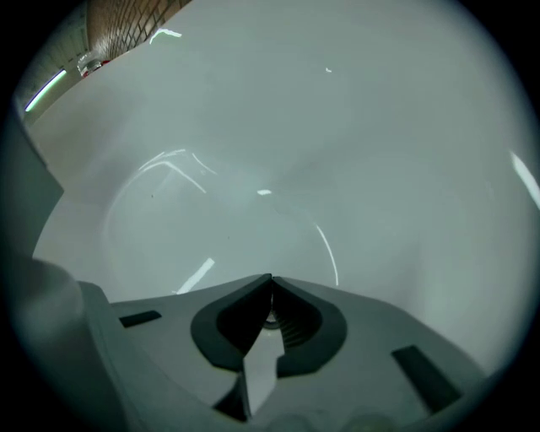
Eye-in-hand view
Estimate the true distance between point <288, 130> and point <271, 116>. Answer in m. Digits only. 0.037
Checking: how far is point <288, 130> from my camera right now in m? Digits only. 0.174
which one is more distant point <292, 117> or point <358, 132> point <292, 117>
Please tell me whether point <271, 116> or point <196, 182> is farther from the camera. point <196, 182>
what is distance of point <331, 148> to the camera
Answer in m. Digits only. 0.158
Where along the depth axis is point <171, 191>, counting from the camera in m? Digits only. 0.269
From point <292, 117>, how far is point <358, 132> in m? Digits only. 0.094
